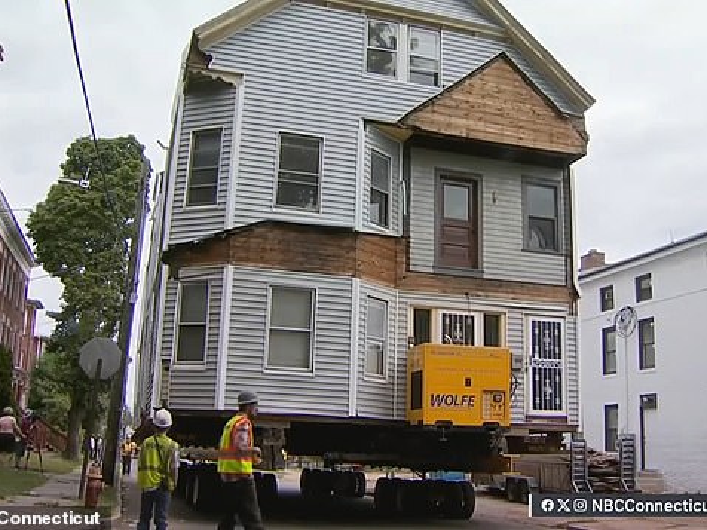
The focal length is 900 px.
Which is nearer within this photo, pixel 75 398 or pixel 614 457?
pixel 614 457

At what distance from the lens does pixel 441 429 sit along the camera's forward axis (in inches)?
644

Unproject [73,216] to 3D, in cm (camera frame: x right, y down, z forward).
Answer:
(-1177, -206, 3851)

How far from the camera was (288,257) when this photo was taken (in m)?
16.8

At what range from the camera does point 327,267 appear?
17.0 m

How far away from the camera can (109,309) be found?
3777cm

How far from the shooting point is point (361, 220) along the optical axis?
1742 centimetres

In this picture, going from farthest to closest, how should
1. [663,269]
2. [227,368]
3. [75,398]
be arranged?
[75,398], [663,269], [227,368]

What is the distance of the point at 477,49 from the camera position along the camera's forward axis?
1975 cm

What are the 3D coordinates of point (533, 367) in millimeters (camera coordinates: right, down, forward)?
(3690, 2097, 18246)

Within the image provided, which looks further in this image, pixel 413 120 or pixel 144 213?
pixel 144 213

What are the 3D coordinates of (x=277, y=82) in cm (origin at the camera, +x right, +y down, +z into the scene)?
(-150, -359, 1777)

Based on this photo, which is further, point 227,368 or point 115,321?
point 115,321

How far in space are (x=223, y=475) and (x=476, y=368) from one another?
724cm

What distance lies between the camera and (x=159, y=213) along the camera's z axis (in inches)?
899

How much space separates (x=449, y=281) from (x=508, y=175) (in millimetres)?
2792

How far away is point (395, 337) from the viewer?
17.5 metres

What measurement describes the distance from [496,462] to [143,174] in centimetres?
1066

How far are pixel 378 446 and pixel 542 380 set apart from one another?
143 inches

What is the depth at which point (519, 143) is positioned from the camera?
1832 centimetres

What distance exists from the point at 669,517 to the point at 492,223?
8569 millimetres

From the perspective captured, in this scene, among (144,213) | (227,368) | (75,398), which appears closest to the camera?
(227,368)

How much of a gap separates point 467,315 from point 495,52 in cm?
610
